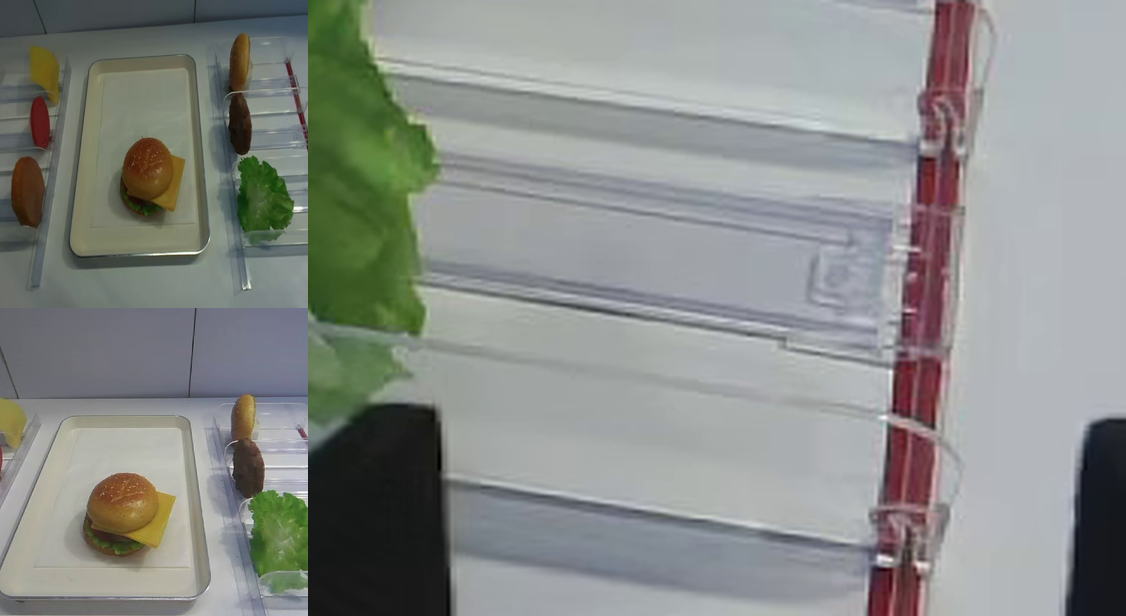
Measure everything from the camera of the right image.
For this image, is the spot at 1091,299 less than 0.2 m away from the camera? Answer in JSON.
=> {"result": false}
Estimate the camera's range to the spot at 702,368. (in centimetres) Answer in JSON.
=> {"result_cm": 32.5}
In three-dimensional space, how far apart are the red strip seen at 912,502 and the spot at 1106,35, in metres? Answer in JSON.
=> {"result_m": 0.145}
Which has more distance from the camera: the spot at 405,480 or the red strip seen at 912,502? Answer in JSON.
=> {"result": "red strip seen at 912,502"}
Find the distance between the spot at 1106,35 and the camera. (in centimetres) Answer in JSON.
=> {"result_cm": 37.9}
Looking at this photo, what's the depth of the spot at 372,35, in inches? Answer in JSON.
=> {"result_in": 14.7}
